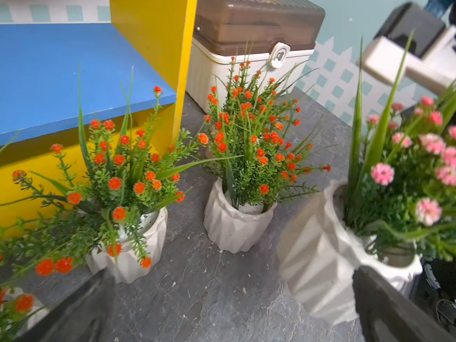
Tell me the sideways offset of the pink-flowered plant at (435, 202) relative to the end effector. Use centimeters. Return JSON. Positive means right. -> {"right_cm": 10.8}
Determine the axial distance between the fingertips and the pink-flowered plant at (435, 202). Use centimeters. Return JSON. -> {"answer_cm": 3.9}
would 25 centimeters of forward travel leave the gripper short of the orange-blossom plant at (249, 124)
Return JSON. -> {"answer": false}
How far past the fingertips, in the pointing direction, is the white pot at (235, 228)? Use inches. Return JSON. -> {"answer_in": 6.1}
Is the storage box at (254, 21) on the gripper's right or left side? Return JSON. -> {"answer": "right"}
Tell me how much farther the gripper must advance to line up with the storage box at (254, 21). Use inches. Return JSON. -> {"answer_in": 16.9}
